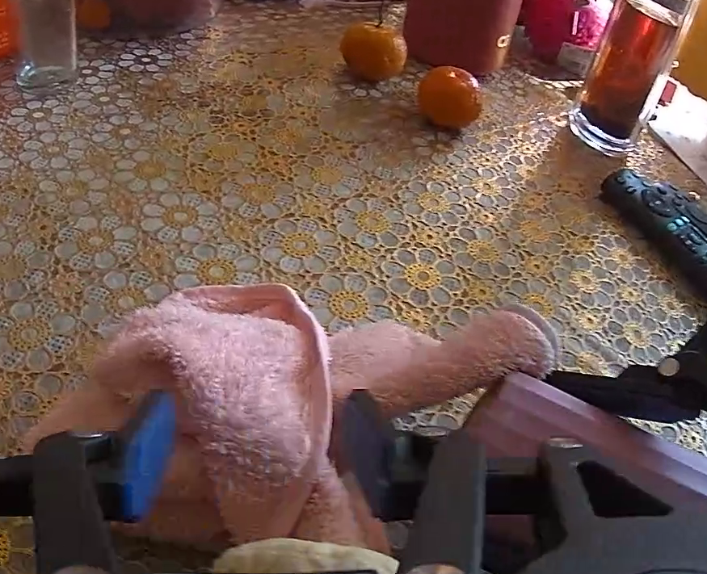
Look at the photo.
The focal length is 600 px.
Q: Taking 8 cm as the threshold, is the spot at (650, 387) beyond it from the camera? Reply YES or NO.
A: YES
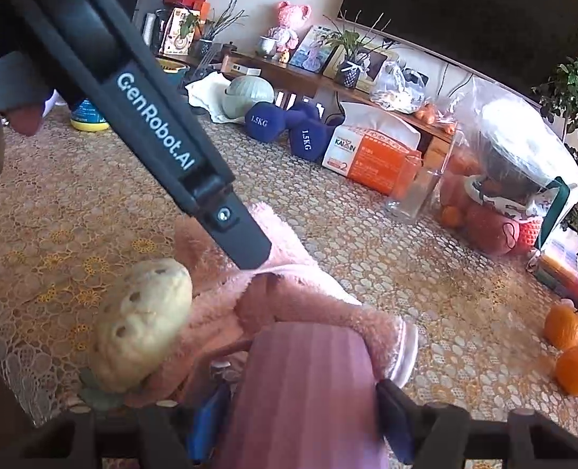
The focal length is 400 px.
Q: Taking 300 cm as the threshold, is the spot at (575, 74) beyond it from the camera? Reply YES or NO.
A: NO
